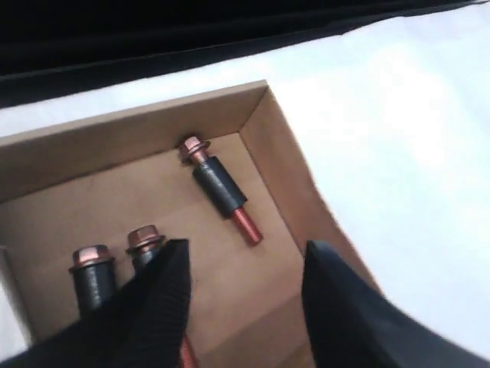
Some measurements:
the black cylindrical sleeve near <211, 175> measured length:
1.2 inches
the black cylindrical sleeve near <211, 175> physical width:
0.6 inches
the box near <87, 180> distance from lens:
7.6 inches
